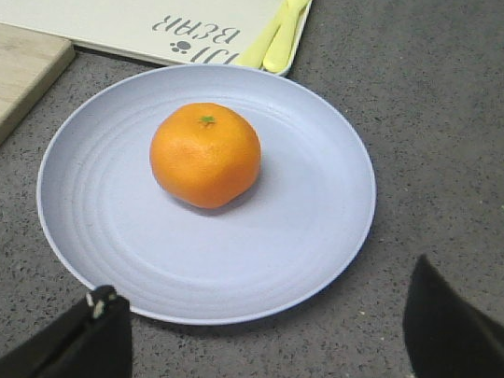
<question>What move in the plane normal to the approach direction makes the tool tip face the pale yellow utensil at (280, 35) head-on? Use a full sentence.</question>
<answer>The offset is 19 mm to the right and 54 mm up.</answer>
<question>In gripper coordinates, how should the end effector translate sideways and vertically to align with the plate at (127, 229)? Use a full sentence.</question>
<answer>It's 92 mm to the left and 65 mm down in the gripper's frame.</answer>
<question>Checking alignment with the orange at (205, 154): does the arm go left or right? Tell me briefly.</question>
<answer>Looks like left.</answer>
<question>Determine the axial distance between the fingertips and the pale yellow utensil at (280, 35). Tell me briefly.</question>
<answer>382 mm forward.</answer>
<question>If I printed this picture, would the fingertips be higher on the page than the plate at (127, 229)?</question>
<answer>No.</answer>
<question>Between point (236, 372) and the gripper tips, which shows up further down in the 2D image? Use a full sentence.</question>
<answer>In the 2D image, point (236, 372) appears further down.</answer>
